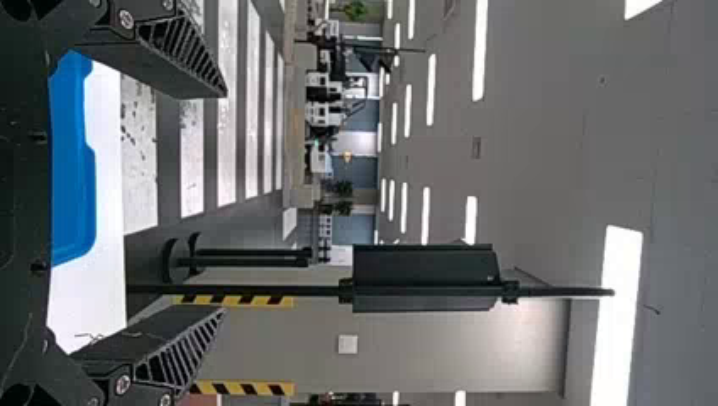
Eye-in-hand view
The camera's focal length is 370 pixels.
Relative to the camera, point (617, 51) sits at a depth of 7.0 ft.
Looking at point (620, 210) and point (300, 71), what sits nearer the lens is point (620, 210).
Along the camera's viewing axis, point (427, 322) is 8.2 ft out.
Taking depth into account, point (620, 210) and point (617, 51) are 3.1 ft apart.
